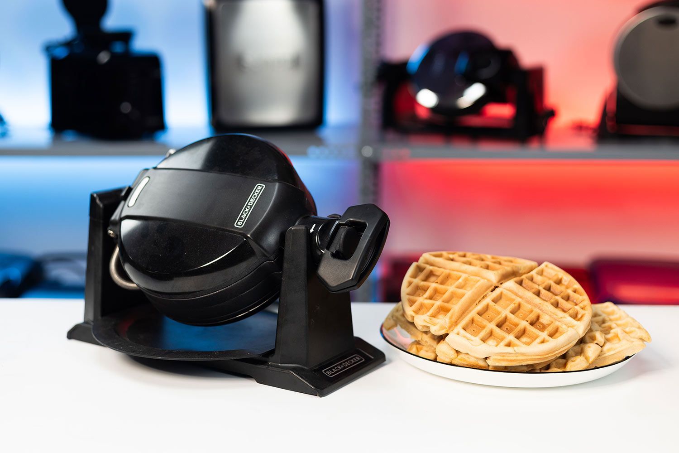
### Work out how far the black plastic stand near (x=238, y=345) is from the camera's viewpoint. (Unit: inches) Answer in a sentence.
The distance from the camera to the black plastic stand near (x=238, y=345) comes out to 43.8 inches.

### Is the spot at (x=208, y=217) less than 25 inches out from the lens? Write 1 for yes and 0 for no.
0

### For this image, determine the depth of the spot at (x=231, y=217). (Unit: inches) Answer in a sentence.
In this image, the depth of the spot at (x=231, y=217) is roughly 41.4 inches.

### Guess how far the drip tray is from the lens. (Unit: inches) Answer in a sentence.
Relative to the camera, the drip tray sits at a depth of 44.8 inches.

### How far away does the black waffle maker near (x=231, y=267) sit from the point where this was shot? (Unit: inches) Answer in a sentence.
Relative to the camera, the black waffle maker near (x=231, y=267) sits at a depth of 41.2 inches.

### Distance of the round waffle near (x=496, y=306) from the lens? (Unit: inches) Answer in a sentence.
From the lens, the round waffle near (x=496, y=306) is about 43.0 inches away.

